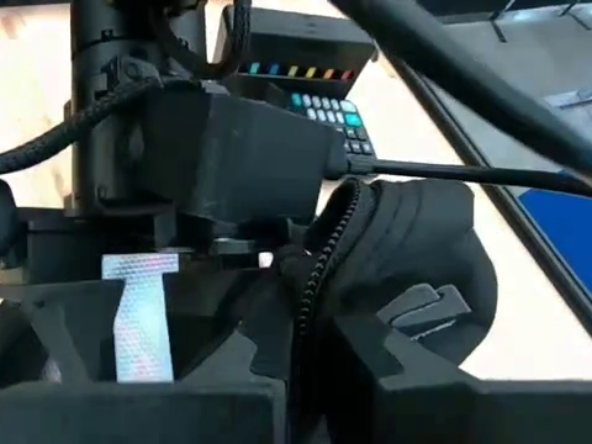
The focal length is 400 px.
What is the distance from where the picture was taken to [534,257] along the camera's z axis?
536 mm

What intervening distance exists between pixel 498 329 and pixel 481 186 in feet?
0.65

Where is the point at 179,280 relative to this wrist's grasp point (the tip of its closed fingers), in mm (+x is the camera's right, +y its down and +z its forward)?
(-43, 2, 34)

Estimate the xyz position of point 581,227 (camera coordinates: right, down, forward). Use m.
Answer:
(0.958, 0.019, 1.437)

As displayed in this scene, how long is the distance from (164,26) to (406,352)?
0.455 feet

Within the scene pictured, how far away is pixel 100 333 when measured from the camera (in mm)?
127

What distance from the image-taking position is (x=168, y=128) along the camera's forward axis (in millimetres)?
122

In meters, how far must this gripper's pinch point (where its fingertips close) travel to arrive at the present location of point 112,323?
0.07

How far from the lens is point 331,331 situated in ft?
0.26

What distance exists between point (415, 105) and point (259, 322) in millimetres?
584

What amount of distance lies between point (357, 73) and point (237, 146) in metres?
0.43

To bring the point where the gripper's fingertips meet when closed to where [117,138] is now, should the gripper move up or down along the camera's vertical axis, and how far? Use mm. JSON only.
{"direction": "up", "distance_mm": 48}

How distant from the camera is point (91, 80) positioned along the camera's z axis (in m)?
0.14

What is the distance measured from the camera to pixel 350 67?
489 millimetres

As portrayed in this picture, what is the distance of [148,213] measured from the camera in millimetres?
134

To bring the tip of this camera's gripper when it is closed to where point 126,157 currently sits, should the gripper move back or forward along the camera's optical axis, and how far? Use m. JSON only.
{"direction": "forward", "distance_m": 0.023}

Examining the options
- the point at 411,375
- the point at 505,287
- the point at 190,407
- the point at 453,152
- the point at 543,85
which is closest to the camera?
the point at 190,407

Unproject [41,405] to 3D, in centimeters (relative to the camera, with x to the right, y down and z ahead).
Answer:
(-2.2, 1.6, 3.3)

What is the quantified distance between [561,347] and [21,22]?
72.7 cm

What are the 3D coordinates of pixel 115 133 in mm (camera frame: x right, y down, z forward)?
(-63, -31, 134)

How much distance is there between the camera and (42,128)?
384mm

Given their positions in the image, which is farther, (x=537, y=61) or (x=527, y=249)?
(x=537, y=61)

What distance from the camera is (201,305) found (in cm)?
14.4

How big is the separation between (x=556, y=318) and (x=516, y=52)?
2.68m

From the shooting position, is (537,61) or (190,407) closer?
(190,407)

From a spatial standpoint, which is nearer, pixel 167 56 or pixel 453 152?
pixel 167 56

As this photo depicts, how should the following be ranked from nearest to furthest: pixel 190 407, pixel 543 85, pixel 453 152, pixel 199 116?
pixel 190 407 → pixel 199 116 → pixel 453 152 → pixel 543 85
